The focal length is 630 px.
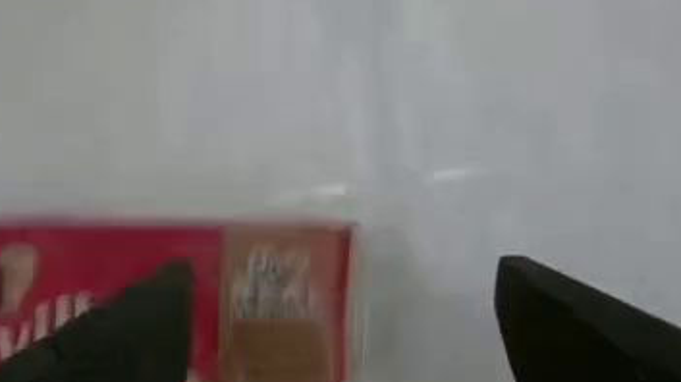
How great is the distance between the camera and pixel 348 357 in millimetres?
142

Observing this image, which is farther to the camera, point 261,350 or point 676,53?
point 676,53

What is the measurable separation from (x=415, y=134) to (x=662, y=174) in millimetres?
62

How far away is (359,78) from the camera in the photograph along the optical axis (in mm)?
163

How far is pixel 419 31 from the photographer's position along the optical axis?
0.542ft

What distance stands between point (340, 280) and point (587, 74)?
3.31 inches

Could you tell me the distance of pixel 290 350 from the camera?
136 mm

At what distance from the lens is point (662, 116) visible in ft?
0.540

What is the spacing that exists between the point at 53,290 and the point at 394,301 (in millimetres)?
80

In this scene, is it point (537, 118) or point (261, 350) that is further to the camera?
point (537, 118)

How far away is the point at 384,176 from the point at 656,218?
67 millimetres

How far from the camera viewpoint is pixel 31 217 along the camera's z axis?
15.3 centimetres

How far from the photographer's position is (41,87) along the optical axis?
158mm

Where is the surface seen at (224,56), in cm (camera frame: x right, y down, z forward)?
(-3.1, -3.5, 16.2)

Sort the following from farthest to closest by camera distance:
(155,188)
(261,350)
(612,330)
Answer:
(155,188)
(261,350)
(612,330)

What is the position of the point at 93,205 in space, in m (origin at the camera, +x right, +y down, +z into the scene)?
(-0.063, 0.004, 0.154)

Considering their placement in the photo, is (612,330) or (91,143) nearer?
(612,330)

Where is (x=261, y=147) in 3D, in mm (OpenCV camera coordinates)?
(-21, -11, 159)

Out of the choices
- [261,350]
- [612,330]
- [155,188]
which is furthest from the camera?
[155,188]

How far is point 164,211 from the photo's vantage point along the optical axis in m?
0.155

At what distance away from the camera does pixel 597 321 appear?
0.271ft

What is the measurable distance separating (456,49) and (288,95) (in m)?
0.045
